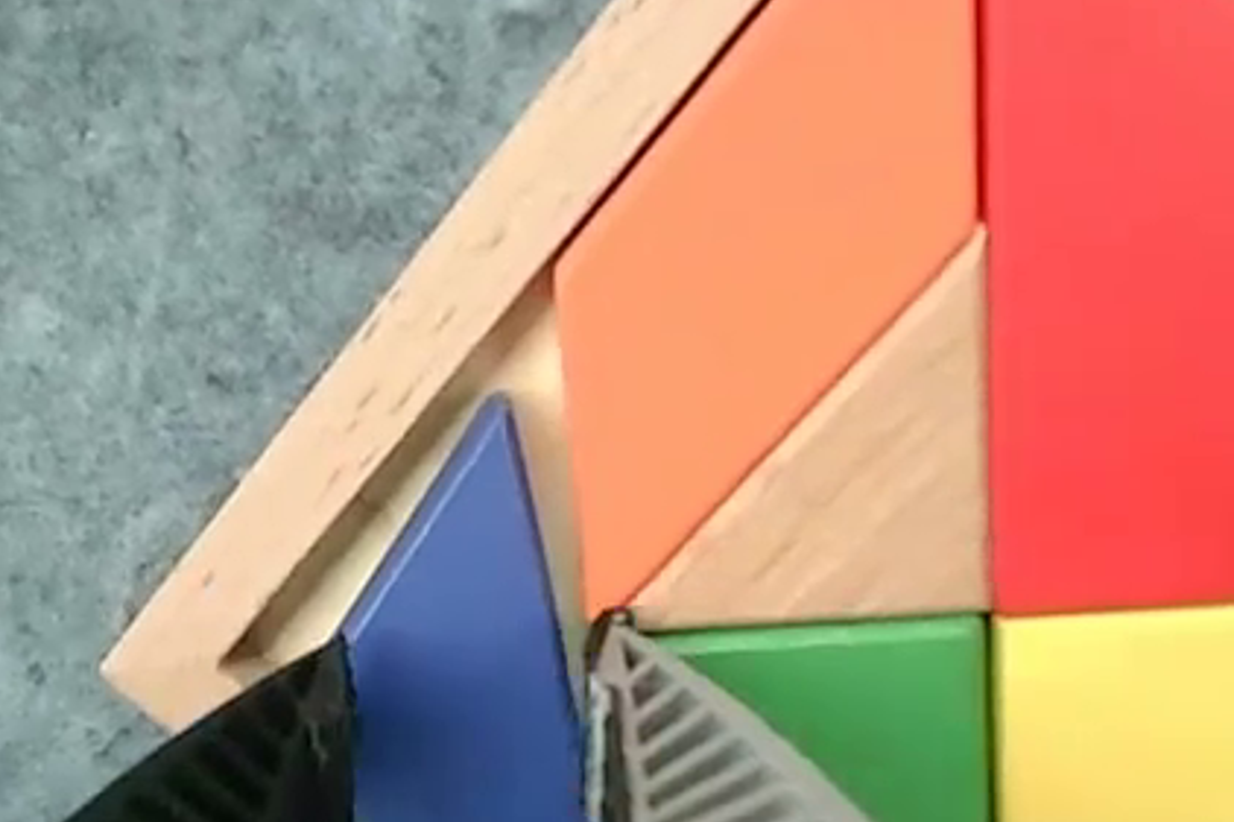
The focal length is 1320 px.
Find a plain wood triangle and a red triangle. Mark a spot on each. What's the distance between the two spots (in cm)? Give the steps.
Plain wood triangle: at (858, 519), depth ≈ 11.9 cm
Red triangle: at (1171, 153), depth ≈ 10.7 cm
Offset in the image plane ≈ 3.7 cm
Depth offset = 11.9 - 10.7 = 1.2 cm
Straight-line distance = √(offset in the image plane² + depth offset²) = √(3.7² + 1.2²) = 3.9 cm
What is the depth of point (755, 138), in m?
0.111
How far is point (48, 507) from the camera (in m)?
0.140
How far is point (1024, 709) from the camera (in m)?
0.122
